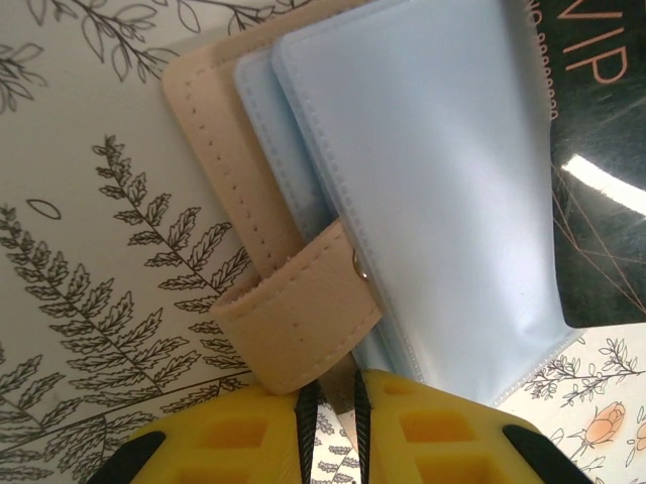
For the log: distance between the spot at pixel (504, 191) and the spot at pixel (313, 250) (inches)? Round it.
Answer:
Roughly 2in.
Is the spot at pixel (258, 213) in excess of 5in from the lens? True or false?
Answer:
False.
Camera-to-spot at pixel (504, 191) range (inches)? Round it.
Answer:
3in.
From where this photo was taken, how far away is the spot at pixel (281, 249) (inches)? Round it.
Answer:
It's about 3in away.
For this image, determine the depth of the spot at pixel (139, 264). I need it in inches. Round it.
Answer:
The camera is 3in from the spot at pixel (139, 264).
